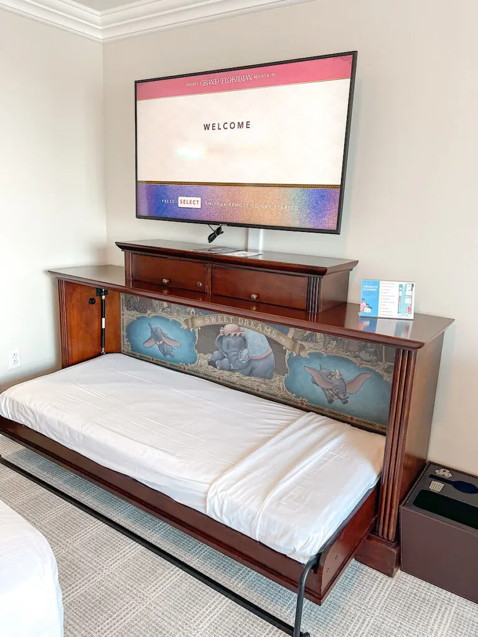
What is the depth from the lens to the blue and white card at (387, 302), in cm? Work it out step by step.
Opposite edges: (360, 299), (414, 299)
Physical span parallel to the image plane ≈ 22.1 cm
Span in the image = 414 − 360 = 54 px
Focal length ≈ 490 px
Distance from the camera = focal length × physical span / span in the image = 490 × 22.1 / 54 = 200.5 cm
